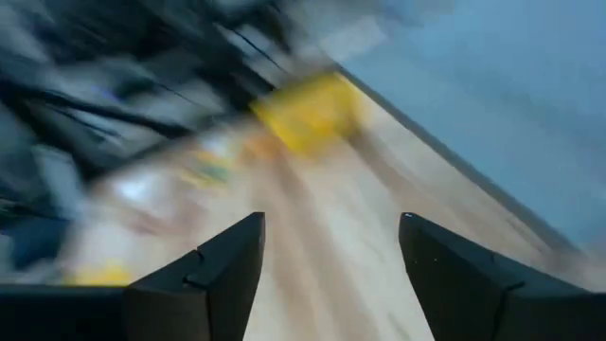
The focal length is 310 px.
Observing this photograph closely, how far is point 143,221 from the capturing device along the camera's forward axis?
0.499 metres

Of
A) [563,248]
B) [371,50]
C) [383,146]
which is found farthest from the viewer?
[371,50]

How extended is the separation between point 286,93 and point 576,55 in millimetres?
496

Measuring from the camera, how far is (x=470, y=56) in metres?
0.569

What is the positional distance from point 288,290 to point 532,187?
0.291m

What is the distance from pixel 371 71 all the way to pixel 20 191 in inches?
31.40

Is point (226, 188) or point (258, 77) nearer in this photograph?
point (226, 188)

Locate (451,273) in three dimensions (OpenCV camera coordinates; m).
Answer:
(0.036, 0.025, 0.074)

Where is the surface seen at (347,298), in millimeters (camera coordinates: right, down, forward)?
(45, 127, 307)

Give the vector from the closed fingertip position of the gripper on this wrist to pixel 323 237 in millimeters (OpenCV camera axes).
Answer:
(14, 61, 262)

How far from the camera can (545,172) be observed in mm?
343

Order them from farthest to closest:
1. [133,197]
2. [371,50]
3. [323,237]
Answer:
[371,50], [133,197], [323,237]

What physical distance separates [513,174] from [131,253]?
20.53 inches

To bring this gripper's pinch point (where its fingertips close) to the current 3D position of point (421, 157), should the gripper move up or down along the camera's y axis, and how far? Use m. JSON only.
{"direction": "up", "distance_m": 0.037}

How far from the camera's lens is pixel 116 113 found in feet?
1.957

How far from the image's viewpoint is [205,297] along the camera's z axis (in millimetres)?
58

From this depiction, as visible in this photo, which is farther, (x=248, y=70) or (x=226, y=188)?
(x=248, y=70)

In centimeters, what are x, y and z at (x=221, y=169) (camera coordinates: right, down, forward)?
(-14.4, -0.4, 54.2)

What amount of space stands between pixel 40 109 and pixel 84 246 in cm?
27.6

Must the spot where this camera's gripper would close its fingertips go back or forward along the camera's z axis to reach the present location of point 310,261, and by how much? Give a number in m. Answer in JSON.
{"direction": "forward", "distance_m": 0.242}

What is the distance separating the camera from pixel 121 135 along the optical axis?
704mm

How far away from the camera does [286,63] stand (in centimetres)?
78.2

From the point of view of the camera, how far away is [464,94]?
491 mm

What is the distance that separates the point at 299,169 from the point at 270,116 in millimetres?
130

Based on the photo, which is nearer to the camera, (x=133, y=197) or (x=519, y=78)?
(x=519, y=78)

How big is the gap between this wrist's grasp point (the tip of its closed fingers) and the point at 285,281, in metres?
0.257

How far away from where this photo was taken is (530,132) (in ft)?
1.288
